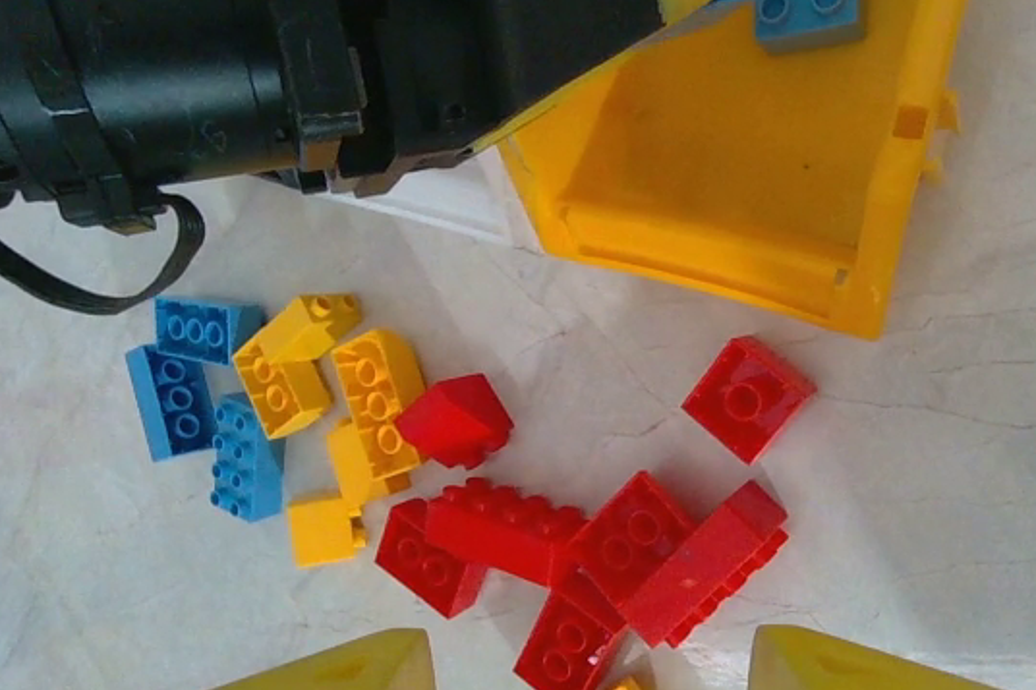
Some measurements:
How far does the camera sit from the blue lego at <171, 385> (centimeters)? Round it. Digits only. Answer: 42
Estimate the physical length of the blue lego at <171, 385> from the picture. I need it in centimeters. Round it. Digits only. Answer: 5
